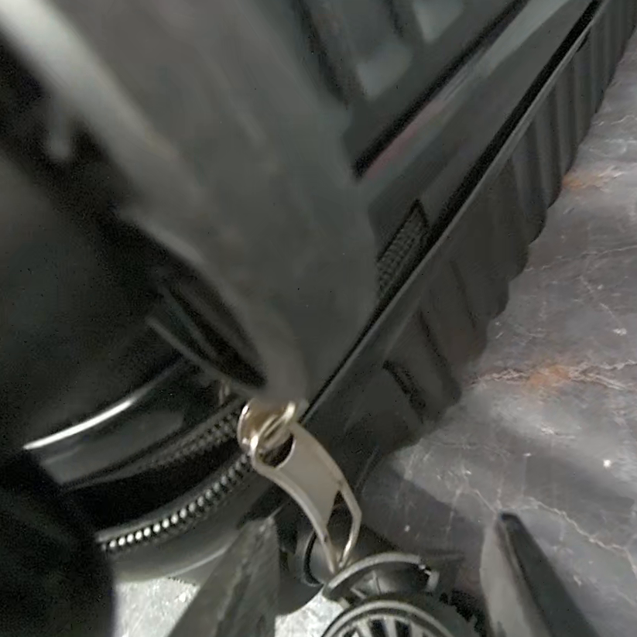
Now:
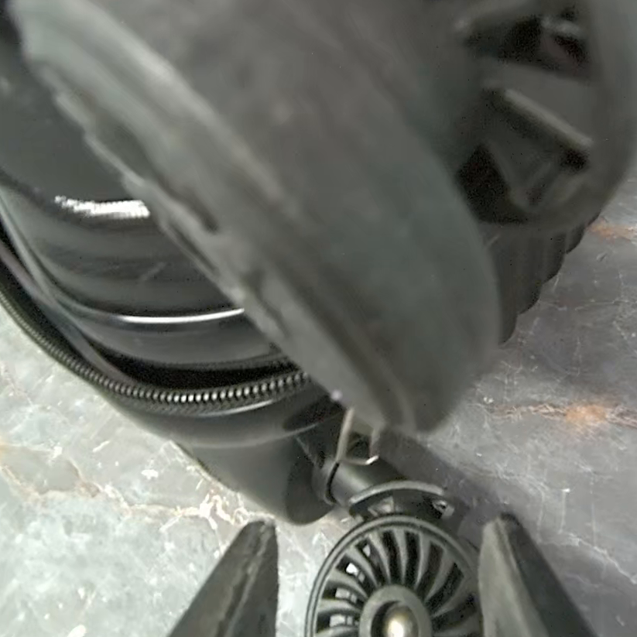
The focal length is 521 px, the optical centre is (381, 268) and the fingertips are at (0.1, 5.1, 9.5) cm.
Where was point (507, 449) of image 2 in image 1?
[470, 419]
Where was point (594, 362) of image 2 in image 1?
[559, 321]
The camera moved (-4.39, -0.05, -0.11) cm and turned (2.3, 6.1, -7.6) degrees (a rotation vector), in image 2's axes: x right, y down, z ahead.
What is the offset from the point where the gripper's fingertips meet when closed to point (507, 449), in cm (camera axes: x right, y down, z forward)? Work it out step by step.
Match in image 1: (470, 419)
Lens distortion: small
Corrected for the turn = (470, 419) rotated by (-2.3, -6.1, 7.6) degrees = (393, 447)
Shift in x = 393 - 507 = -114 px
Pixels from centre = 393 - 381 = 12 px
Depth = (focal length · move right - pixels from centre · move ahead) / shift = (521 · (-4.39) - 12 · (-0.11)) / (-114) = (-2287.19 - (-1.32)) / (-114) = -2285.87 / (-114) = 20.1 cm
Right of the camera ≈ 4.8 cm
Down from the camera ≈ 6.5 cm
From the fingertips = (right, down, depth) - fingertips = (4.8, 6.5, 20.1) - (0.1, 5.1, 9.5) = (4.7, 1.4, 10.6) cm
Between the fingers? no
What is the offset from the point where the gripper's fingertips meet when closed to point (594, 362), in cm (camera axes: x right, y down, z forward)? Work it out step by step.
Match in image 1: (559, 321)
Lens distortion: small
Corrected for the turn = (559, 321) rotated by (-2.3, -6.1, 7.6) degrees = (490, 359)
Shift in x = 490 - 594 = -104 px
Pixels from centre = 490 - 381 = 109 px
Depth = (focal length · move right - pixels from centre · move ahead) / shift = (521 · (-4.39) - 109 · (-0.11)) / (-104) = (-2287.19 - (-11.99)) / (-104) = -2275.2 / (-104) = 21.9 cm
Right of the camera ≈ 9.0 cm
Down from the camera ≈ 3.7 cm
From the fingertips = (right, down, depth) - fingertips = (9.0, 3.7, 21.9) - (0.1, 5.1, 9.5) = (8.9, -1.4, 12.4) cm
Between the fingers? no
